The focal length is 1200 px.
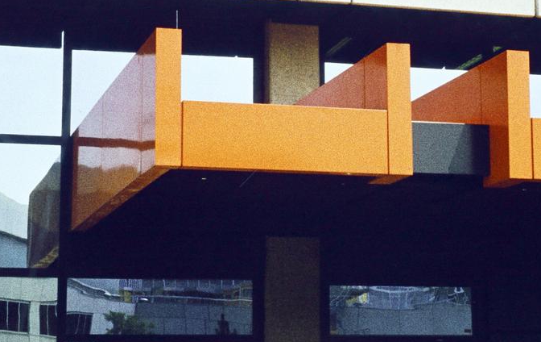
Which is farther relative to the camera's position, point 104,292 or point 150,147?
point 104,292

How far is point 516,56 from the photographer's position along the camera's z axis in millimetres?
12631

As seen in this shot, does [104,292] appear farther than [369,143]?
Yes

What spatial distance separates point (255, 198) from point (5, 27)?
554cm

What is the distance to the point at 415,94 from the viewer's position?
1817 cm

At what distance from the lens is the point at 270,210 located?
48.2 ft

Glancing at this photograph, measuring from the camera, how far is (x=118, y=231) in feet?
53.9

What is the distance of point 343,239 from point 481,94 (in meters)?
5.22

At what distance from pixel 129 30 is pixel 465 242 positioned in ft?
19.8

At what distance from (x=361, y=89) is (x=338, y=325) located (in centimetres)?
575

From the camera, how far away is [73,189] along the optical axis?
16.5 m

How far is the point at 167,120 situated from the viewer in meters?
11.6

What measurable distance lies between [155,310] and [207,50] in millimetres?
3994

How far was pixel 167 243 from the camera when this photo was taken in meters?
17.2

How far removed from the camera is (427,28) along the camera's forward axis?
57.3ft

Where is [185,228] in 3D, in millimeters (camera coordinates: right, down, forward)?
(-1162, 790, 16458)

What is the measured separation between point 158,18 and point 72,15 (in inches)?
47.3

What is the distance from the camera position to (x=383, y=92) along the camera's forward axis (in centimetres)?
1235

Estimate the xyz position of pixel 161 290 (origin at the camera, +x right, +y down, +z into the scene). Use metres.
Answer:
(-1.55, 1.70, 17.09)

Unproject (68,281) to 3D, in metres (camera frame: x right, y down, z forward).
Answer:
(-2.81, 1.54, 16.83)
